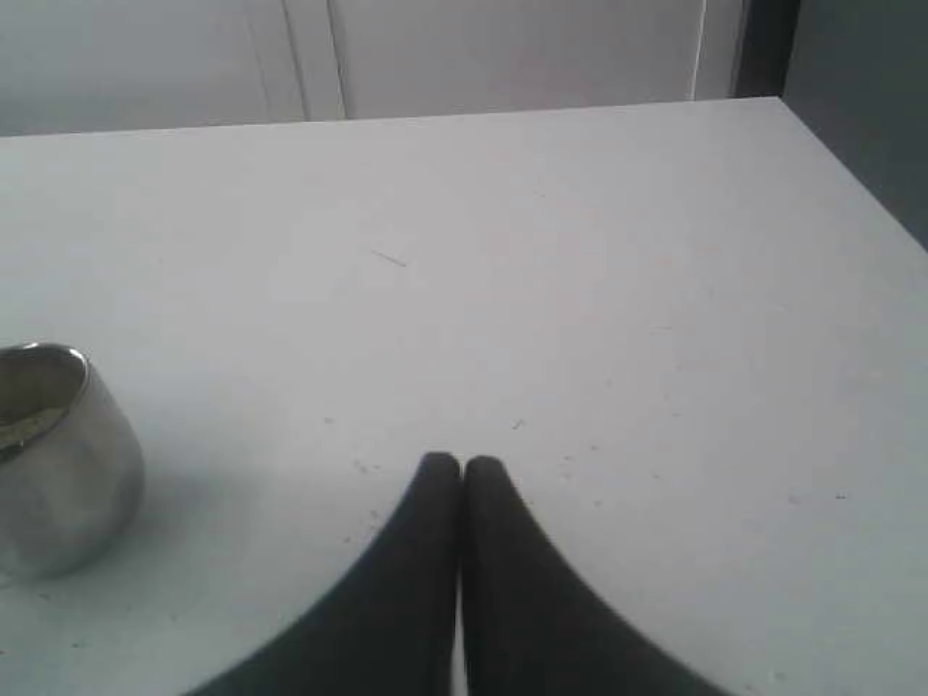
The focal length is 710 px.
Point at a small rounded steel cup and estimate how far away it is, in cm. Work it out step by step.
Position in the image: (58, 466)
Endpoints: (71, 348), (71, 570)
Size in pixels = 570 - 348 = 222 px
Actual size: about 9.5 cm
Distance from the camera = focal length * actual size / size in pixels = 710 * 9.5 / 222 = 30.4 cm
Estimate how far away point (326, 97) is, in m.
1.17
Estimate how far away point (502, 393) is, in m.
0.38
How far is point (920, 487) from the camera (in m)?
0.31
